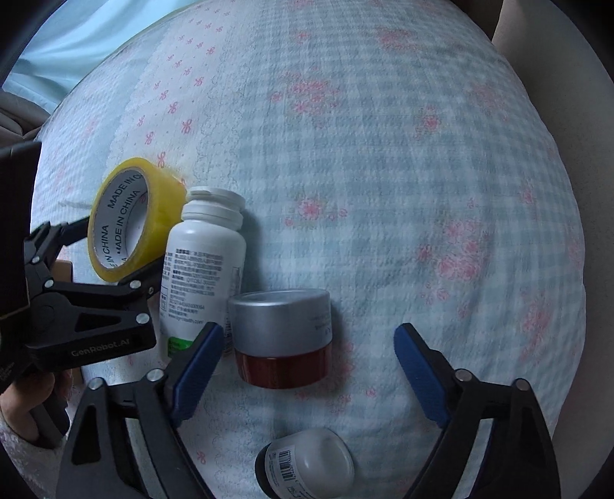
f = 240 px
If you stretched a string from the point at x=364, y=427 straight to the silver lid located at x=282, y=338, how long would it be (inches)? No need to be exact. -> about 4 inches
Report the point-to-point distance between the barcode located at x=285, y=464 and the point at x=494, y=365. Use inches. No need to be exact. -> about 6 inches
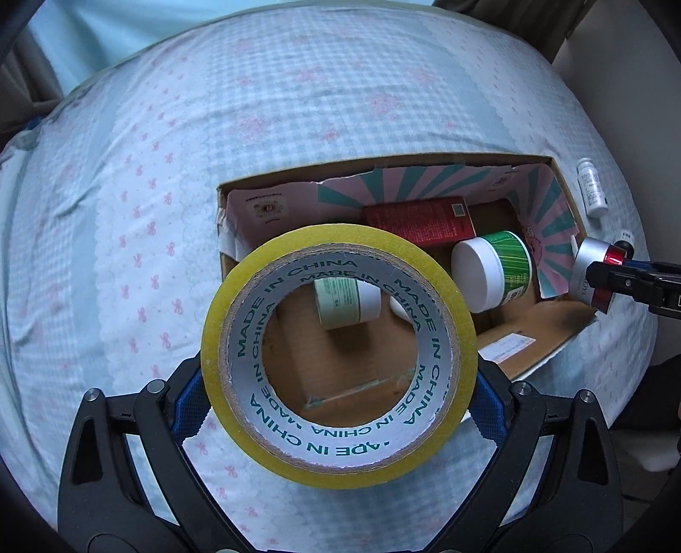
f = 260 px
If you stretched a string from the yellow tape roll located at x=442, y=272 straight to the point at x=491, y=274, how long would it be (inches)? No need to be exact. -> about 5 inches
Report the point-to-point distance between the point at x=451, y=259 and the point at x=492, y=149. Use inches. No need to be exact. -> about 7 inches
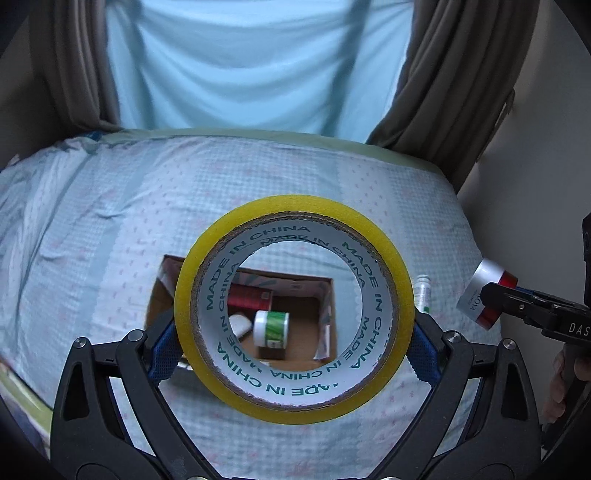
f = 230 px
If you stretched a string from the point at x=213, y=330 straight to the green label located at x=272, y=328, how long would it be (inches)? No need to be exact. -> about 11 inches
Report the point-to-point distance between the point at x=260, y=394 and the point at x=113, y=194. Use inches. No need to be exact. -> about 28 inches
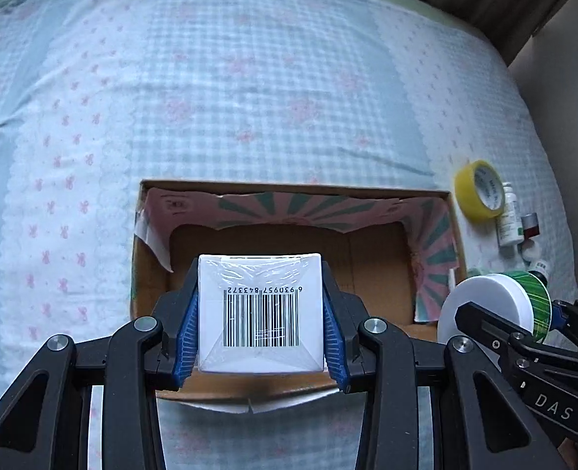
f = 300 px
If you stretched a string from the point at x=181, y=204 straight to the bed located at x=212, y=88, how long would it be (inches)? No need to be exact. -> about 7 inches
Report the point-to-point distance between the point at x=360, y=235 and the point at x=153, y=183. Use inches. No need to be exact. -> about 9 inches
